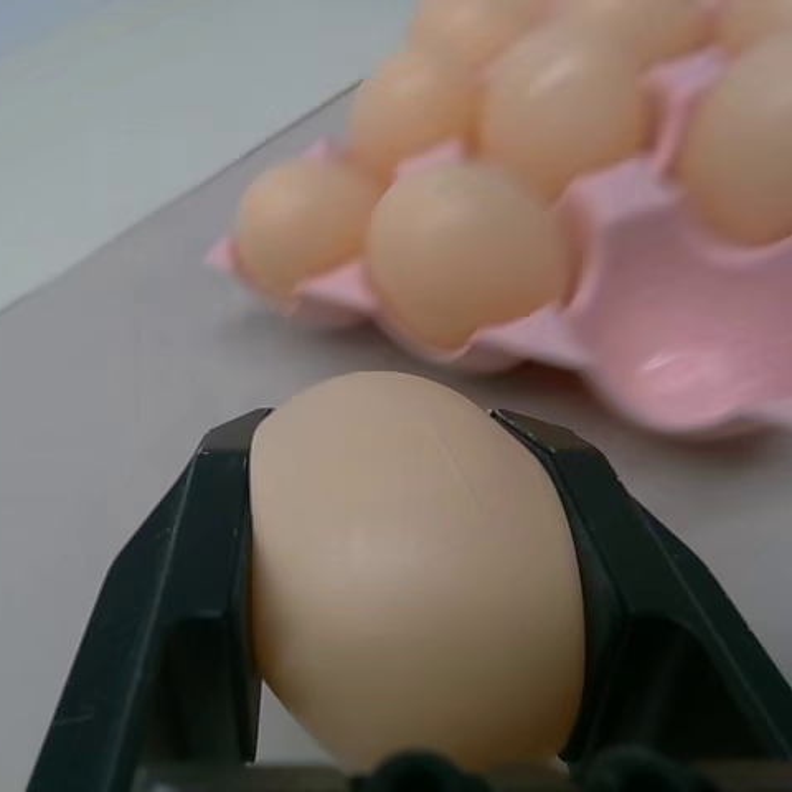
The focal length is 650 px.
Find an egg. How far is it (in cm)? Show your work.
Location: (419, 622)
Endpoints: (253, 575), (578, 568)
Apparent size = √((578 - 253)² + (575 - 568)²) = 325 px
Actual size ≈ 3.3 cm
Distance = focal length · actual size / apparent size = 650 · 3.3 / 325 = 6.6 cm
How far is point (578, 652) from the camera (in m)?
0.062
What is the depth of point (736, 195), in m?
0.125
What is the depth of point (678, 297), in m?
0.128
